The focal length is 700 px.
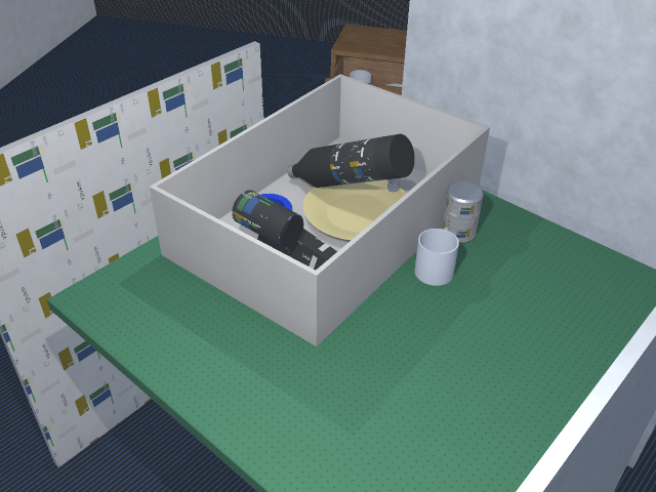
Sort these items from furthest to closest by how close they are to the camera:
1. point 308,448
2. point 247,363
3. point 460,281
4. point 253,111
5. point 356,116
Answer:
1. point 253,111
2. point 356,116
3. point 460,281
4. point 247,363
5. point 308,448

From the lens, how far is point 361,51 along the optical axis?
247.3cm

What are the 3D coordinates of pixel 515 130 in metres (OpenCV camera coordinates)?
(0.477, -0.294, 1.782)

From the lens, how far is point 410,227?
53.66 inches

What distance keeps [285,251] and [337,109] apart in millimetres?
535

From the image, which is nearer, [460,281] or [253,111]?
[460,281]

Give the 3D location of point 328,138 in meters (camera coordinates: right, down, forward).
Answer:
(0.001, -0.266, 1.738)

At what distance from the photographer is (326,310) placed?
1.21m

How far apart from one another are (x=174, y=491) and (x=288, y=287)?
3.558 ft

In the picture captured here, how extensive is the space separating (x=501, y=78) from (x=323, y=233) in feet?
2.10

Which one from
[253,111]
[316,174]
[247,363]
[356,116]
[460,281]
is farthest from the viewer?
[253,111]

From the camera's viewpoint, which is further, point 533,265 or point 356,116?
point 356,116

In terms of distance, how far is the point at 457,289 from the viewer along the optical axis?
1354mm

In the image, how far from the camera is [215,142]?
1950 mm

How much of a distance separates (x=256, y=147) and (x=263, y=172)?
78 millimetres

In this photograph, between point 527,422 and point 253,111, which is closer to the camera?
point 527,422

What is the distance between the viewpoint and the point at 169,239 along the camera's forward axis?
136.7 centimetres

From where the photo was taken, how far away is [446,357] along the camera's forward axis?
122.2 cm

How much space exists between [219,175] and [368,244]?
0.39 m

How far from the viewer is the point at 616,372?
81.2 cm

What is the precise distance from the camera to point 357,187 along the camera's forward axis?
62.64 inches

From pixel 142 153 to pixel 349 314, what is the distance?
782mm

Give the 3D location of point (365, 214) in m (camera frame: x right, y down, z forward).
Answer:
(0.081, -0.068, 1.522)
